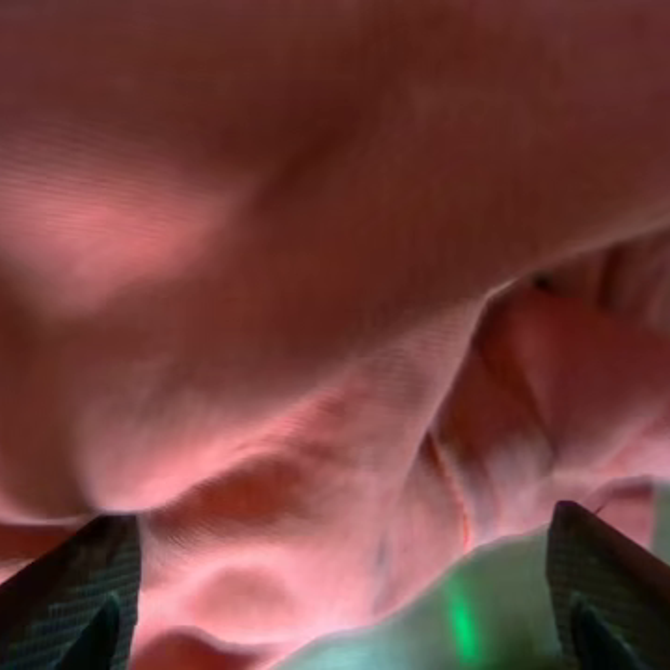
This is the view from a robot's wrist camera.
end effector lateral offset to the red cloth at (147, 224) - left by 26 mm
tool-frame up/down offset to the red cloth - up by 50 mm
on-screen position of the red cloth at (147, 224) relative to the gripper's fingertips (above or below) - above
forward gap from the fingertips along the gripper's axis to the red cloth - 11 mm
